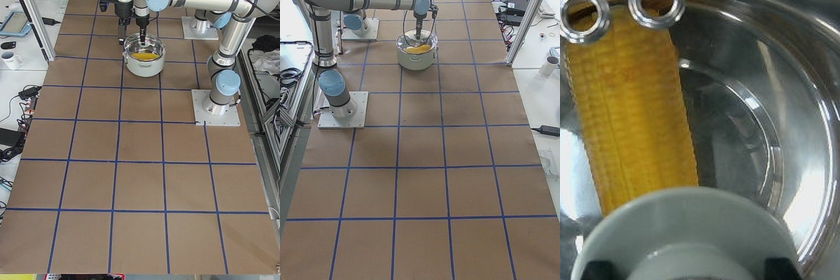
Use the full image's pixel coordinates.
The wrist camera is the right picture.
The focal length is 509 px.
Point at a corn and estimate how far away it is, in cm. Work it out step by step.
Pixel: (630, 120)
Opposite edges: (579, 118), (682, 94)
Span in the image = sqrt((682 - 579)^2 + (118 - 94)^2) = 106 px
Real span: about 4.8 cm
Depth = focal length * real span / span in the image = 509 * 4.8 / 106 = 23.0 cm
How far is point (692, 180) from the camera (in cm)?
23.7
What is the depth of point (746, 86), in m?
0.273
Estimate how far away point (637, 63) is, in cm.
21.3
